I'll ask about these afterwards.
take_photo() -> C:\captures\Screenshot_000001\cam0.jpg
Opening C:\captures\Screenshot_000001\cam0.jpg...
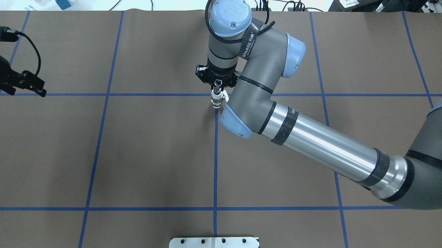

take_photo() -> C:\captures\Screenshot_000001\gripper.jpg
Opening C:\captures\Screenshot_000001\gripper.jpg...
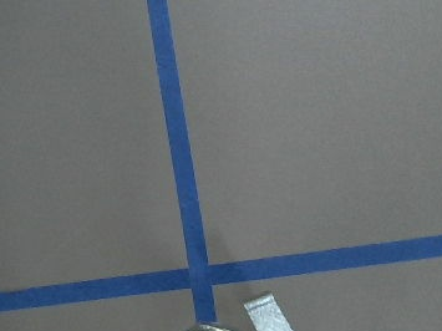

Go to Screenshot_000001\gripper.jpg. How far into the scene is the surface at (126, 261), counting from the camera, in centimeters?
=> about 28.2 centimeters
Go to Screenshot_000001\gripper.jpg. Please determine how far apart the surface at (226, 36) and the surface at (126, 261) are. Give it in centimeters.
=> about 12.3 centimeters
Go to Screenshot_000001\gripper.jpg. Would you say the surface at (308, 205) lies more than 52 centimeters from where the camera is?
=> no
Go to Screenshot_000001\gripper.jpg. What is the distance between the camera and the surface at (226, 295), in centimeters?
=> about 28.1 centimeters
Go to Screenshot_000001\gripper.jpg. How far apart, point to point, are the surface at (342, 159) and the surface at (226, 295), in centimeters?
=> about 8.7 centimeters
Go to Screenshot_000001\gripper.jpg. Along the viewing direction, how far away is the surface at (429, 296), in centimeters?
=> about 28.1 centimeters
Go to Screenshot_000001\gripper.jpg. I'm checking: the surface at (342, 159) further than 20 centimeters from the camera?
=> yes
